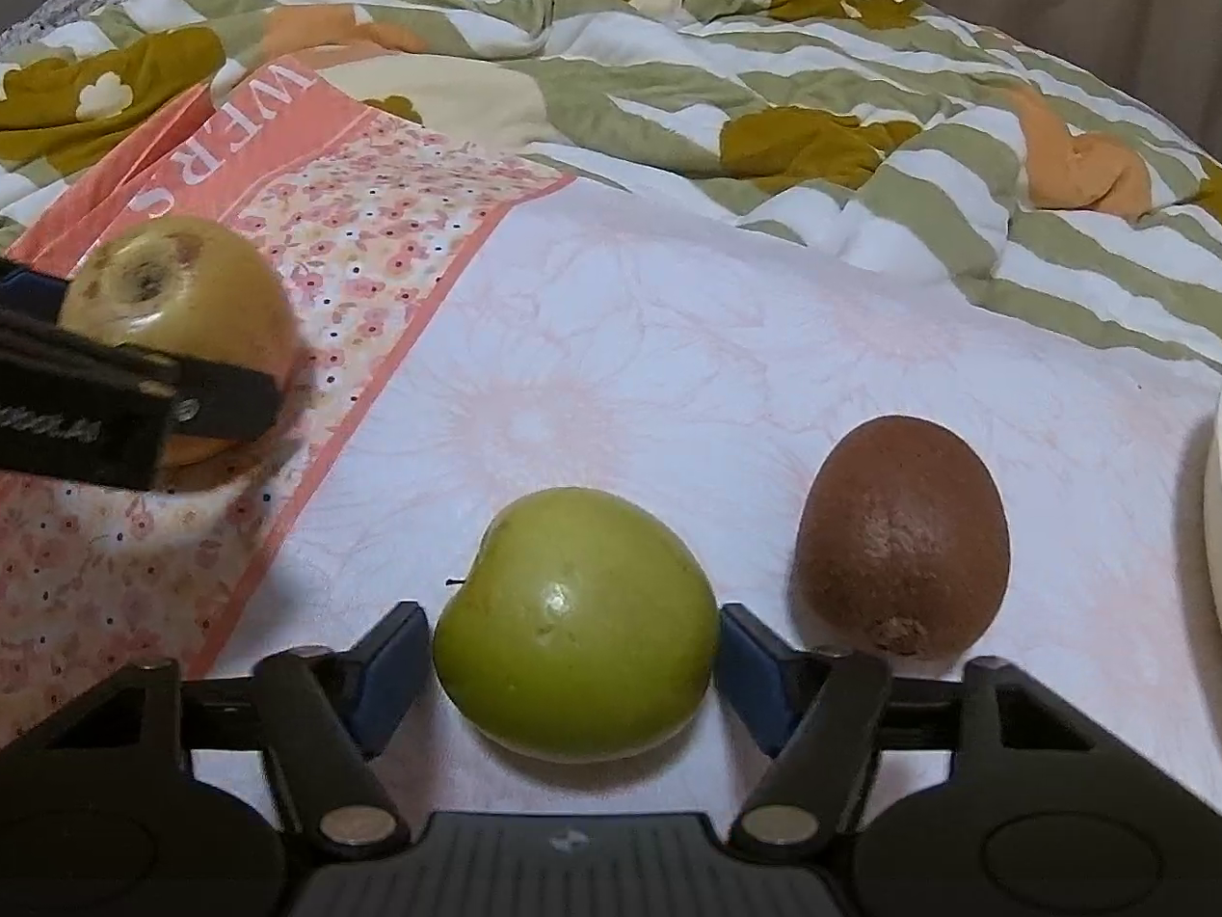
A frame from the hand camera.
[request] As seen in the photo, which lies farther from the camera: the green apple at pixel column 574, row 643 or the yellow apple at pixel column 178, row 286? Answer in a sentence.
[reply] I think the yellow apple.
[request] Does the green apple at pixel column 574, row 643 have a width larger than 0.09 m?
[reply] no
